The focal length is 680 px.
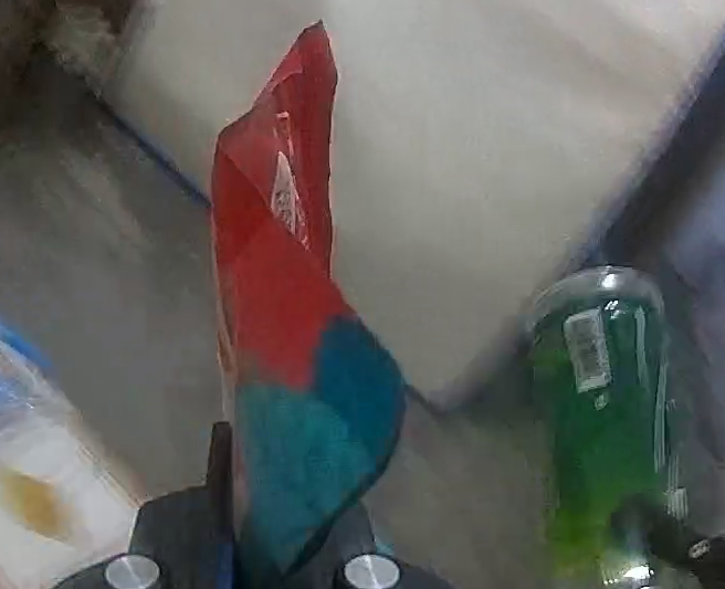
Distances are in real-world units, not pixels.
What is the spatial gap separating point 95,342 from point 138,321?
125 mm

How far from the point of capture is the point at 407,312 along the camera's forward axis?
1592 mm

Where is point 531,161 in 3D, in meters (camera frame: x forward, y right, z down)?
(1.444, 0.374, -0.285)

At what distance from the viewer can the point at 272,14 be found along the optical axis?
1634mm

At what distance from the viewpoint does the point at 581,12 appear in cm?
136.6

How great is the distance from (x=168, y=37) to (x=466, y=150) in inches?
35.99

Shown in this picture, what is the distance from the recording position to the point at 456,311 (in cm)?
154.6

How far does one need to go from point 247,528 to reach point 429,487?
1.315 meters

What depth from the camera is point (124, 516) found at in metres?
0.343

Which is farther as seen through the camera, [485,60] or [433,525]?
[485,60]

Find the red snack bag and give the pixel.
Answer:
[275, 235]

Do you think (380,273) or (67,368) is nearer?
(67,368)

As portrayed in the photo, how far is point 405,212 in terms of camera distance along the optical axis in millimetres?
1559

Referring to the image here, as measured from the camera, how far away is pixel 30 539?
297mm

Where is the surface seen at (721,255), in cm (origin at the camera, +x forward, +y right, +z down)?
(294.8, 173.6, -17.1)

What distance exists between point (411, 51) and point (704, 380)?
253.2 cm

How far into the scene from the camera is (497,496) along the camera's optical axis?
4.739 feet

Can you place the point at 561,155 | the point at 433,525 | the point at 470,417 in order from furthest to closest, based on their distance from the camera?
1. the point at 470,417
2. the point at 561,155
3. the point at 433,525
